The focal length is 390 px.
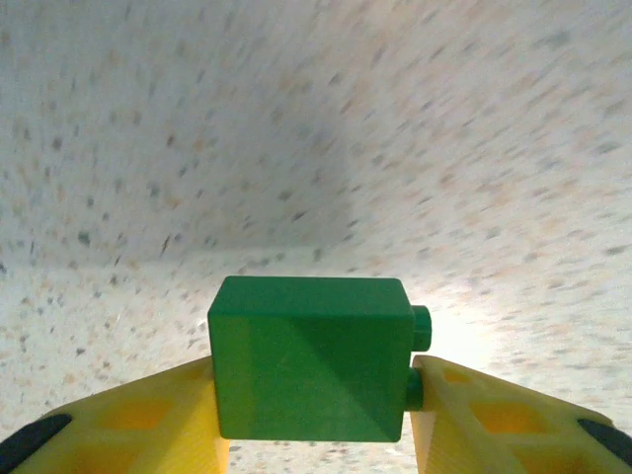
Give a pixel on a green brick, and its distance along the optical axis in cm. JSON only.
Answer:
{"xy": [308, 357], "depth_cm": 7.4}

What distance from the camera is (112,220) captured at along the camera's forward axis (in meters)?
0.12

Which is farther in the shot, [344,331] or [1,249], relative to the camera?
[1,249]

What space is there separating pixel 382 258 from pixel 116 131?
3.55 inches

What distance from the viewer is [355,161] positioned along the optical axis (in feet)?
0.39

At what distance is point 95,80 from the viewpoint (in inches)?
4.20

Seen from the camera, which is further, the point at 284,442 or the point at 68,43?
the point at 284,442

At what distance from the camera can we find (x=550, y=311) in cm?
13.8

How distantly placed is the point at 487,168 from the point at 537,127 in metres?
0.02

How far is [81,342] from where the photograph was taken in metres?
0.13

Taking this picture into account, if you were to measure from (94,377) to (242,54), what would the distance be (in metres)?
0.12

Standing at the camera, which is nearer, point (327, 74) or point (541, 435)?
point (541, 435)

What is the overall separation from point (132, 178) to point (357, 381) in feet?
0.29

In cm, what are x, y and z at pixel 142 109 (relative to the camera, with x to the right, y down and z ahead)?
(-5.0, -3.7, 11.0)

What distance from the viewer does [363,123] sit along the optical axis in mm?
116

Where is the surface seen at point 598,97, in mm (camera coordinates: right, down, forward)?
(88, -43, 119)

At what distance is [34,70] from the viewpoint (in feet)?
0.34

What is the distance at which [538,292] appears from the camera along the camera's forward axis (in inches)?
5.33
